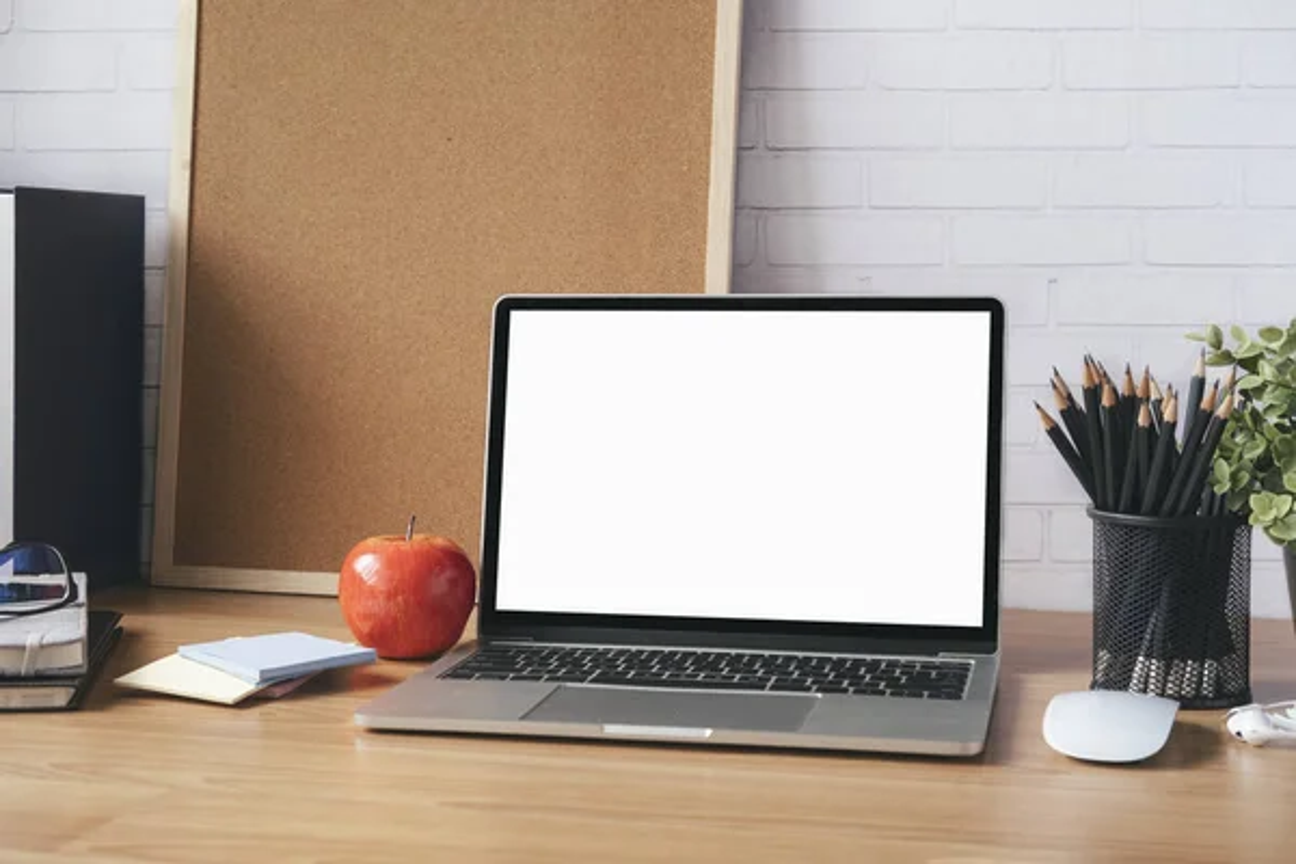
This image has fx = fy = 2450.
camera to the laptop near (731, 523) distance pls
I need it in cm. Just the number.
141.4

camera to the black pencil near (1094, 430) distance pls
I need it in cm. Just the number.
130.2

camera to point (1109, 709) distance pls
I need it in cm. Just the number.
120.3

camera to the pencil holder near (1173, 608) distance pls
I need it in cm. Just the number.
128.1

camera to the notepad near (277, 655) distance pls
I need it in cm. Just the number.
131.7

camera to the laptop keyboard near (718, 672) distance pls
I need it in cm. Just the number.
132.2

